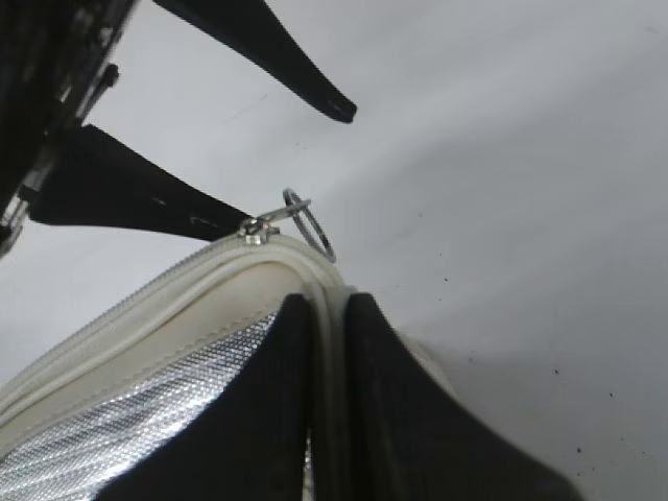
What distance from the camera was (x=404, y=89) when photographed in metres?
0.28

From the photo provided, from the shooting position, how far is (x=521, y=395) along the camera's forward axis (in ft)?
0.67

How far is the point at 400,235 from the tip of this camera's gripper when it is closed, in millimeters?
134

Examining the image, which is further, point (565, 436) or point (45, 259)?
point (45, 259)

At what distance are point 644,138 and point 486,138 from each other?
0.07 metres

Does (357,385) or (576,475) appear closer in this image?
(357,385)

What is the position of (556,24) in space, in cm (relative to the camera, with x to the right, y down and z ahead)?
(11.1, -10.4, 26.0)

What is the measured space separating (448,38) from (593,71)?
0.252 ft

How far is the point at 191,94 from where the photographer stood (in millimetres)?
337

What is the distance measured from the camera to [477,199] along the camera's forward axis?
24.1 cm

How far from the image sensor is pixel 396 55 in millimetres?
290

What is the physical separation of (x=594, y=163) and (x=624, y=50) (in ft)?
0.20

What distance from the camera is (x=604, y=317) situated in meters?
0.20

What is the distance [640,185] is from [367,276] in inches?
4.87

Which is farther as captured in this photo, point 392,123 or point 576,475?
point 392,123

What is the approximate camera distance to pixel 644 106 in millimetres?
230

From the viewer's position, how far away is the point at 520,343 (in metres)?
0.21

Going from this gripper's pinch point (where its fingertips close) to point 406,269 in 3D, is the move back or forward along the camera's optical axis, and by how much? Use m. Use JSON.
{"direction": "forward", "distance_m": 0.120}

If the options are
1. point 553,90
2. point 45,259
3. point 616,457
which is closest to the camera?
point 616,457

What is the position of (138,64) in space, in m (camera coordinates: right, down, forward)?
(-0.141, -0.119, 0.367)

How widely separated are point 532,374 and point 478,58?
6.33 inches

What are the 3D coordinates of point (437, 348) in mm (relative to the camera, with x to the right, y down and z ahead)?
(44, 51, 223)

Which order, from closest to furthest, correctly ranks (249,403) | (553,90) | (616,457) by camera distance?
(249,403), (616,457), (553,90)

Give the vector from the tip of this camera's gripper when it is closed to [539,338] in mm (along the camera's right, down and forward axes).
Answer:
(84, 18, 89)

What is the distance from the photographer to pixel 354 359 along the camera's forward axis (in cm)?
9.2

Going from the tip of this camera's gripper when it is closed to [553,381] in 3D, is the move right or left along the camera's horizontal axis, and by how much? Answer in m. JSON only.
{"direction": "right", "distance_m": 0.086}

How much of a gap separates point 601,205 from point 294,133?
163 millimetres
